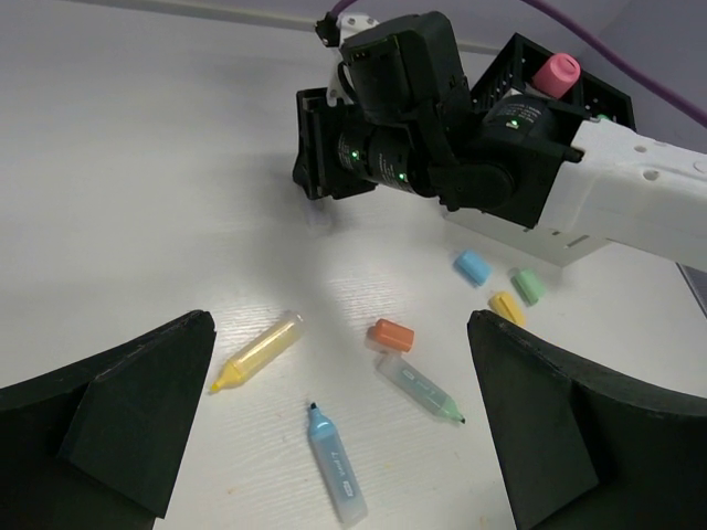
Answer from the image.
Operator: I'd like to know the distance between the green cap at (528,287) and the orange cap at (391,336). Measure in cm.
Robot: roughly 20.7 cm
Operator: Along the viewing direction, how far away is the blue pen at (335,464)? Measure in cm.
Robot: roughly 36.4 cm
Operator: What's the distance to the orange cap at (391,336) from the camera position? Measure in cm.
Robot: roughly 42.9 cm
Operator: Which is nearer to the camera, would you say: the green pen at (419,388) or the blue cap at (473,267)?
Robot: the green pen
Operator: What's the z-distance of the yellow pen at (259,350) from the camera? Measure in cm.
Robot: roughly 38.0 cm
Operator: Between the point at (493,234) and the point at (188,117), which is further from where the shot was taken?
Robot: the point at (493,234)
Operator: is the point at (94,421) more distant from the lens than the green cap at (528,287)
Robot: no
